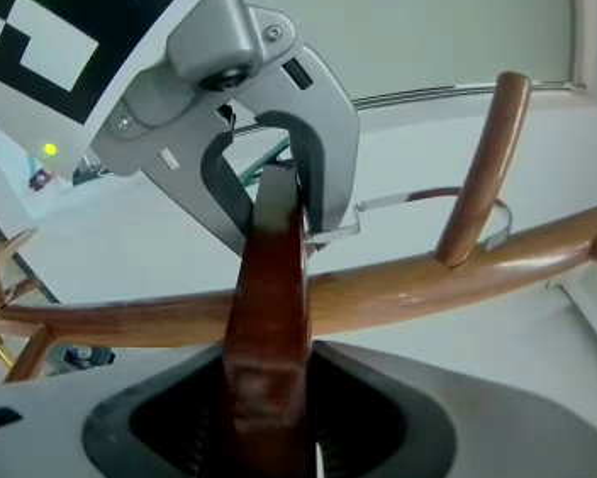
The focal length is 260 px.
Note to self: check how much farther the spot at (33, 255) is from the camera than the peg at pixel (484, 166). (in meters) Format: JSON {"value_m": 0.640}
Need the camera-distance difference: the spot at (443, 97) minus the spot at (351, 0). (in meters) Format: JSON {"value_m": 0.187}
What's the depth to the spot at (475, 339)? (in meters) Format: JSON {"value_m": 1.122}
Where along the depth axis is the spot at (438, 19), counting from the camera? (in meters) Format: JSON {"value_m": 0.583}
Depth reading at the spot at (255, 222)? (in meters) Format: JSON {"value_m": 0.133}
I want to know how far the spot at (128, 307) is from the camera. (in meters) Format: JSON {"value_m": 0.149}
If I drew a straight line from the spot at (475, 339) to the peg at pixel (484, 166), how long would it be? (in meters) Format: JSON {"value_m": 1.388}
